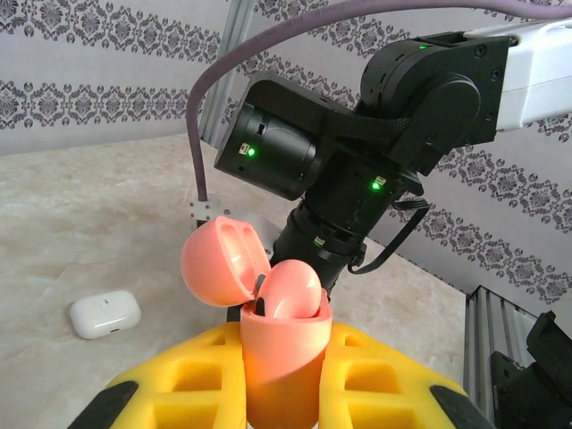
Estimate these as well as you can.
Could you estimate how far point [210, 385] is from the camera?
0.071 m
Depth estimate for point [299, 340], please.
0.073 m
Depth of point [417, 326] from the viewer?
0.523 m
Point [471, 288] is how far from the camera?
0.725 m
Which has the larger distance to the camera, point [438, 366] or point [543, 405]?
point [438, 366]
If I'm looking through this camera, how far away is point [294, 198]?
0.242 m
